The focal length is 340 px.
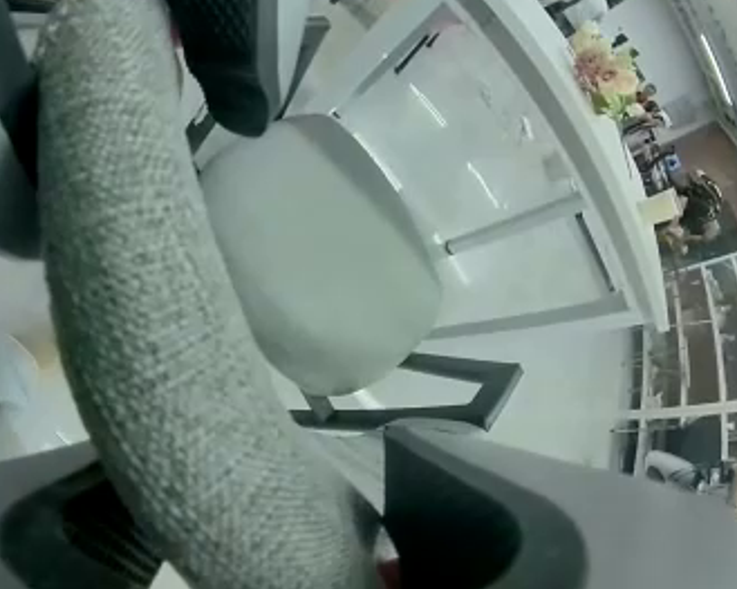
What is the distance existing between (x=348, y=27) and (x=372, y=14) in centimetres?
35.5

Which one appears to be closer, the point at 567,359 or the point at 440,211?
the point at 440,211

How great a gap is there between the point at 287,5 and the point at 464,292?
1577mm

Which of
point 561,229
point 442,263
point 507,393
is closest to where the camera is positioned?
point 507,393

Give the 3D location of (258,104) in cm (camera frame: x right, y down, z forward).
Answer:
(-3.3, -6.0, 9.2)

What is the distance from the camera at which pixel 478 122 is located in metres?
2.120

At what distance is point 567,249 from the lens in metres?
2.740

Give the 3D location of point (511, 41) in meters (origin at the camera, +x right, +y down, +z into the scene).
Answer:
(0.233, -0.361, 0.424)

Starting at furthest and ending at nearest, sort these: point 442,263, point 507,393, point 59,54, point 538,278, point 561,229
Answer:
point 561,229
point 538,278
point 442,263
point 507,393
point 59,54

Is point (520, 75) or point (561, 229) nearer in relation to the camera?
point (520, 75)

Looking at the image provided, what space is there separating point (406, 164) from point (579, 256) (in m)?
2.250

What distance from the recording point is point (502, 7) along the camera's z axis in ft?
1.270

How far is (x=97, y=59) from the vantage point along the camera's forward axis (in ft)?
0.166

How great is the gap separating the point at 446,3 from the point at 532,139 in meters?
2.843

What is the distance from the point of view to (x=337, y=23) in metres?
1.409

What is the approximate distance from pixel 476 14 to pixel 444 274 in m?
1.145

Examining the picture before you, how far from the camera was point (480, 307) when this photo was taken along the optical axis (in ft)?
5.426

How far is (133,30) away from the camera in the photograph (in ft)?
0.181

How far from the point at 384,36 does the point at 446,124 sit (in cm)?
148.2

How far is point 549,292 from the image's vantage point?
2280 mm

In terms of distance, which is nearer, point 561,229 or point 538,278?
point 538,278

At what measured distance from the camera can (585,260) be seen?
3.044 metres

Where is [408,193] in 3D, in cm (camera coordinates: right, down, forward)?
(18.3, -43.0, 144.5)
